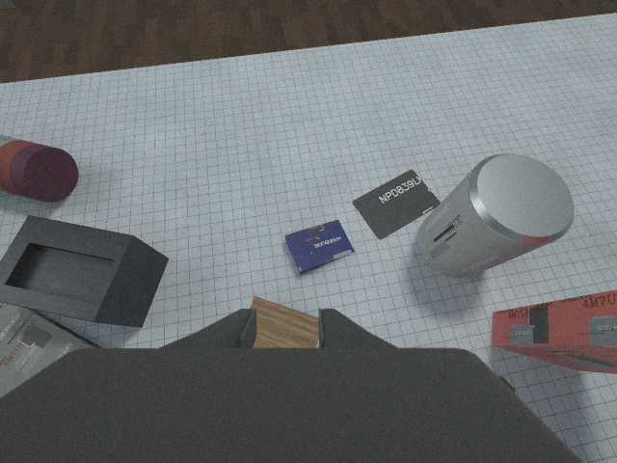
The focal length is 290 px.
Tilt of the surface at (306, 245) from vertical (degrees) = 77 degrees
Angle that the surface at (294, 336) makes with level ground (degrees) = 0 degrees
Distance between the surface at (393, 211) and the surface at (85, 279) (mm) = 293 millimetres
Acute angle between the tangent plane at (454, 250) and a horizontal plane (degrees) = 90 degrees
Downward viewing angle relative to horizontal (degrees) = 68 degrees
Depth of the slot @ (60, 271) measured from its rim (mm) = 9 millimetres
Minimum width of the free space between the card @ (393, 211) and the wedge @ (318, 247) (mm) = 24 millimetres
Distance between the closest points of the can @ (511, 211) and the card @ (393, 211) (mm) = 6 millimetres
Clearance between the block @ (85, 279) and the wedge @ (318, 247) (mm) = 121 millimetres
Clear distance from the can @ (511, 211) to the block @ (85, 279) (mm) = 258 millimetres
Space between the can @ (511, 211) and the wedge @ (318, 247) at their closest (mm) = 66 millimetres
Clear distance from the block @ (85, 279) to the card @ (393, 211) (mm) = 203 millimetres
